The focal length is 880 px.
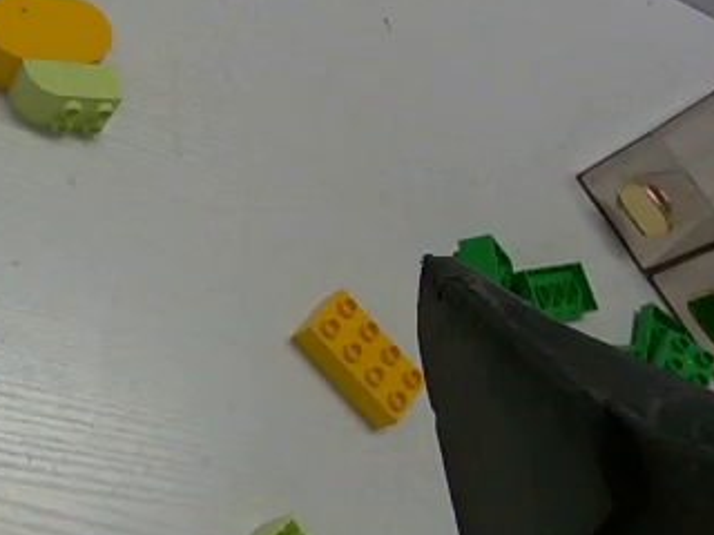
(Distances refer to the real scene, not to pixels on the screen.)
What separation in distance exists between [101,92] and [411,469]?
9.55 inches

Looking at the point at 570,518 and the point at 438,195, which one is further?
the point at 438,195

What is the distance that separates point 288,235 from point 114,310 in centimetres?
11.1

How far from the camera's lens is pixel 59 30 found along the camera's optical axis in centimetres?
39.5

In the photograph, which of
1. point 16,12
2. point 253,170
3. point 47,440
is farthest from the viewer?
point 253,170

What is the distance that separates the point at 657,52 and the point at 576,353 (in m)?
0.703

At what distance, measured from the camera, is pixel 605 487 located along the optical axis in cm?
8.7

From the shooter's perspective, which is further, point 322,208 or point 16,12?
point 322,208

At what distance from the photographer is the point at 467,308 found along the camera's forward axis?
127mm

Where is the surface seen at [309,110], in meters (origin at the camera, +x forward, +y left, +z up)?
(0.510, 0.028, 0.092)

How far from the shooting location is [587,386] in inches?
3.74

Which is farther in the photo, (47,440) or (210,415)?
(210,415)

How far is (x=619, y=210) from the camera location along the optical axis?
613 mm

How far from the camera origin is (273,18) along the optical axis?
521mm

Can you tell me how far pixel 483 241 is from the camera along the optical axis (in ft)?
1.659

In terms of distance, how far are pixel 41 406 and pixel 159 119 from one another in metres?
0.164

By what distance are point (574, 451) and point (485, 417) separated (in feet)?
0.091

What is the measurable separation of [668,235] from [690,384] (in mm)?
528

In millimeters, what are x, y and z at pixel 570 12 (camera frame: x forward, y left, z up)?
(702, -164, 200)

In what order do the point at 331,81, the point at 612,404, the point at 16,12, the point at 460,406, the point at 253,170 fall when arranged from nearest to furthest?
the point at 612,404 → the point at 460,406 → the point at 16,12 → the point at 253,170 → the point at 331,81

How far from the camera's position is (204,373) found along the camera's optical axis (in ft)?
1.356

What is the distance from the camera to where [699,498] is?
72mm

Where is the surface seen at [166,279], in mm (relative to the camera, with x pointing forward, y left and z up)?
(419, 92, -6)
